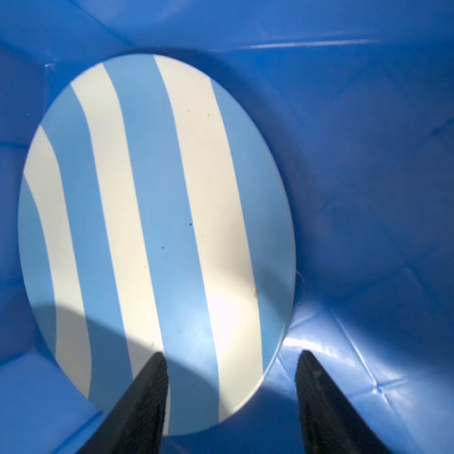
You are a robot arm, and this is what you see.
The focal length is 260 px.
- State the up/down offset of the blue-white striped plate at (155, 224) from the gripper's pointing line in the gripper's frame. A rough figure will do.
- 2 centimetres up.
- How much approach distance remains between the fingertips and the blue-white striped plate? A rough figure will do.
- Approximately 7 centimetres.
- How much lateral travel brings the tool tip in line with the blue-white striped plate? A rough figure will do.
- 4 centimetres left.
